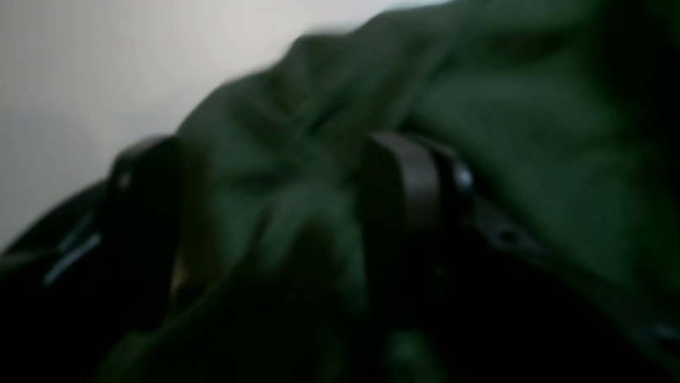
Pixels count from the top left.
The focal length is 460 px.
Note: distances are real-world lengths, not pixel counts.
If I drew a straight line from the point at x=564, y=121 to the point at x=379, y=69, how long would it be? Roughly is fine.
3 in.
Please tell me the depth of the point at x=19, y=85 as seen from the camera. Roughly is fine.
7 in.
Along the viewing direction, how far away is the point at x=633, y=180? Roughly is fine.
7 in.
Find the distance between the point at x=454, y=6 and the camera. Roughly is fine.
7 in.
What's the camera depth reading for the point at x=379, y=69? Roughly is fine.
6 in.
